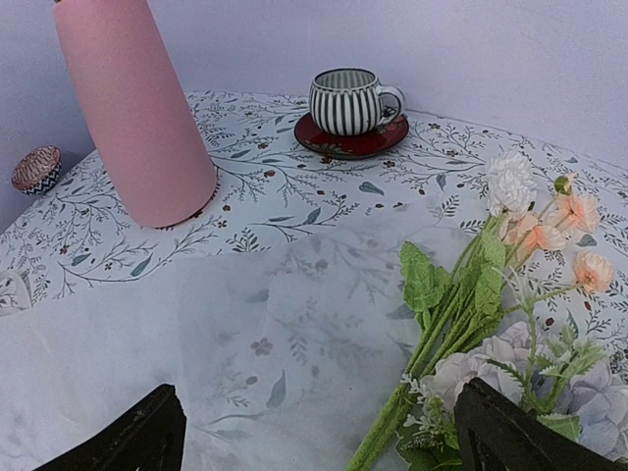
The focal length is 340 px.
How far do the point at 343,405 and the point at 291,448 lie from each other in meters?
0.05

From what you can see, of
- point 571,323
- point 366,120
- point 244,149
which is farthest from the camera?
point 244,149

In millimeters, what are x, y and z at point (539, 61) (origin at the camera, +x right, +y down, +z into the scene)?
(303, -233, 339)

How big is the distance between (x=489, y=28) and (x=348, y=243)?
34.9 centimetres

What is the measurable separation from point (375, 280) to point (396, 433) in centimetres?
13.3

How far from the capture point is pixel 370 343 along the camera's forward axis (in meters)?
0.24

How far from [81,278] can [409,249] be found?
14.35 inches

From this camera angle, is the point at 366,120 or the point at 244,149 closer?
the point at 366,120

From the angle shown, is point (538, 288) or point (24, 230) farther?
point (24, 230)

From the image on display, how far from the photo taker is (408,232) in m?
0.32

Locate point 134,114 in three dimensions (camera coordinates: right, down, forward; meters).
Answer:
(-0.169, -0.112, 0.268)

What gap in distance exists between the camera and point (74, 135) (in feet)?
1.88

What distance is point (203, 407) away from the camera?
0.721 ft

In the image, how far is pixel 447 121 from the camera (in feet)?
1.54

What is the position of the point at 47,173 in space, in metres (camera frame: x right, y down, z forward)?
(-0.487, -0.110, 0.466)

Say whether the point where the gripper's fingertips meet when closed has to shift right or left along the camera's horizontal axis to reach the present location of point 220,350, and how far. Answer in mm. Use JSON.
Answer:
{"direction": "left", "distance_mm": 79}

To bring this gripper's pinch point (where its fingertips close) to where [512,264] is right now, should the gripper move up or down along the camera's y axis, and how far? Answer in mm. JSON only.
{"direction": "up", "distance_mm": 25}

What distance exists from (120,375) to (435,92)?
1.759 feet

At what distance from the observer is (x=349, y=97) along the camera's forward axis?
0.38 m

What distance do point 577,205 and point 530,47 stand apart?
22.9cm

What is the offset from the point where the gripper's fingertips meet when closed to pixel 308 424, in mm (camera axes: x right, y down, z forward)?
(-6, 80, 113)

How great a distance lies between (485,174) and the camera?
0.37 meters

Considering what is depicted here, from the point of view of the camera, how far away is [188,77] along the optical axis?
67.6 centimetres

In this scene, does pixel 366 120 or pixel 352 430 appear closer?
pixel 352 430

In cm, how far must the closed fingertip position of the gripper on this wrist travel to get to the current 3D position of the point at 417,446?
11.0

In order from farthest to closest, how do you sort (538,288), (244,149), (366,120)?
(244,149)
(366,120)
(538,288)

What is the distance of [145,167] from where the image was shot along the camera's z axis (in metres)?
0.30
